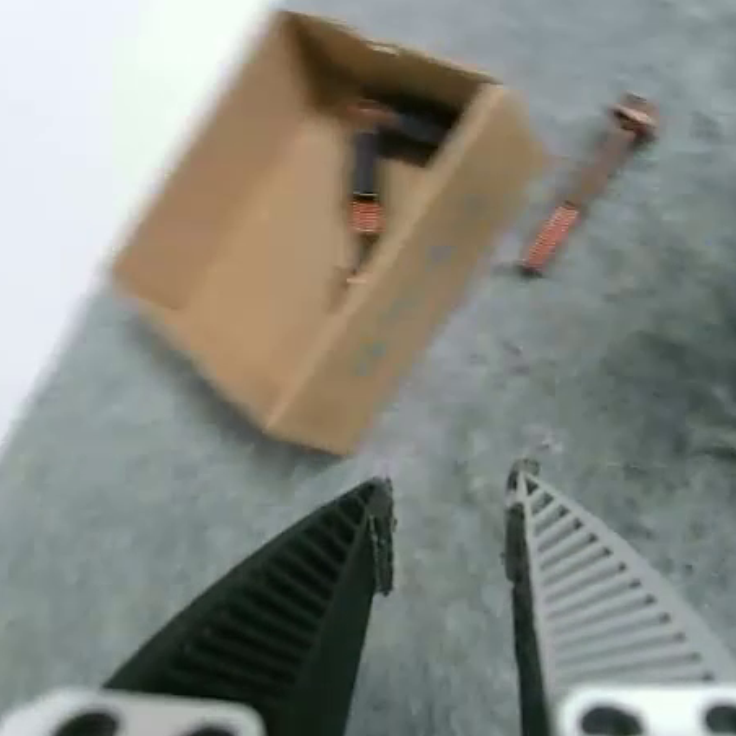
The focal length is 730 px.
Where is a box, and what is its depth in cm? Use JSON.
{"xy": [313, 311], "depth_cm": 35.3}
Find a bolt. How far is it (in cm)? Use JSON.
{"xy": [585, 184], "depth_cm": 29.5}
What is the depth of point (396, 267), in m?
0.267
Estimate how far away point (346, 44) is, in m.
0.356
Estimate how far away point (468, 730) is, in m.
0.256
